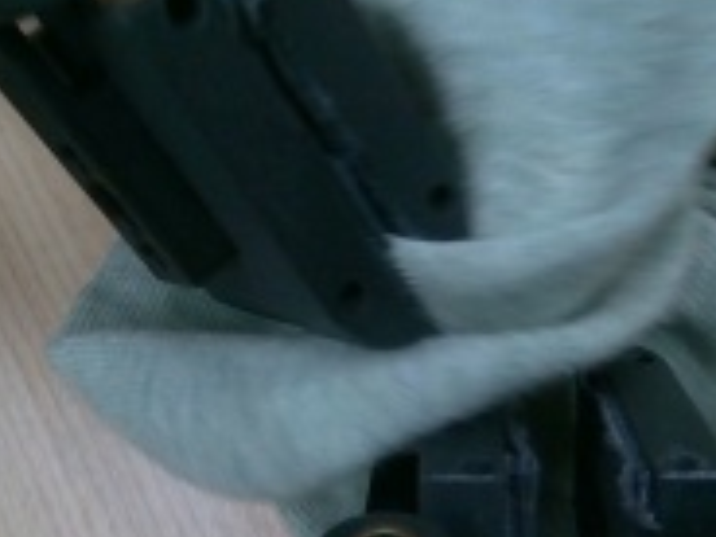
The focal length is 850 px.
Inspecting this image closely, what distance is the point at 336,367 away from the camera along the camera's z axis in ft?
0.231

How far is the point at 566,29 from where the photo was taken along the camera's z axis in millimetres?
75

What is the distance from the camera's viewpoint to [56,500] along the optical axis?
0.422 feet

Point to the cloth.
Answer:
(558, 247)

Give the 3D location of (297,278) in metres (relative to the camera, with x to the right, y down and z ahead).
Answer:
(-0.005, 0.001, 0.068)

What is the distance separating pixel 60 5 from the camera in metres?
0.066

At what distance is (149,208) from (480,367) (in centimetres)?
3.0

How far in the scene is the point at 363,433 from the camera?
0.068 meters

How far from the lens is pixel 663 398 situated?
0.069m

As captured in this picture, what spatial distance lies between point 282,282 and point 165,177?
1.3 cm

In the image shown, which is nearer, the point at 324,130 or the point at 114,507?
the point at 324,130

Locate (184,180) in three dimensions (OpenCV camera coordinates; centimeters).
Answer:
(-1.4, -0.7, 7.3)

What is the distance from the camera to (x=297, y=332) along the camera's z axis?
76mm

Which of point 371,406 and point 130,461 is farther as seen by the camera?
point 130,461

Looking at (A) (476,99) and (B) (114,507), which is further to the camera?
(B) (114,507)

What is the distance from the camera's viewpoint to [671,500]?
2.25 inches
